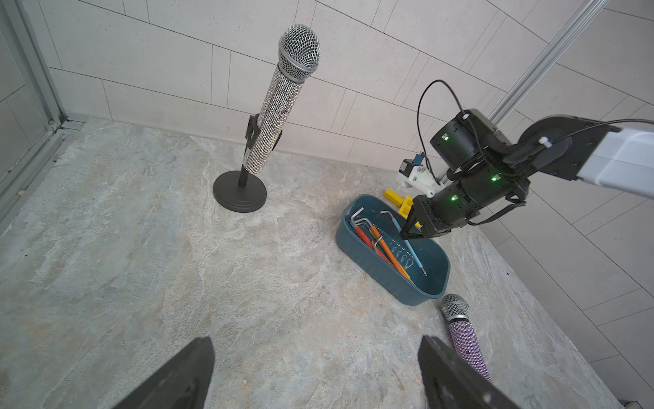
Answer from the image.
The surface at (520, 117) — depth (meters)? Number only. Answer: 0.692
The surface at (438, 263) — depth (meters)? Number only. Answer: 0.500
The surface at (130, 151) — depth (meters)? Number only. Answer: 0.454
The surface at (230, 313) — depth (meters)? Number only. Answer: 0.324
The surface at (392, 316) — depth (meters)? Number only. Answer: 0.413
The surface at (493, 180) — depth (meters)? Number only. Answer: 0.324
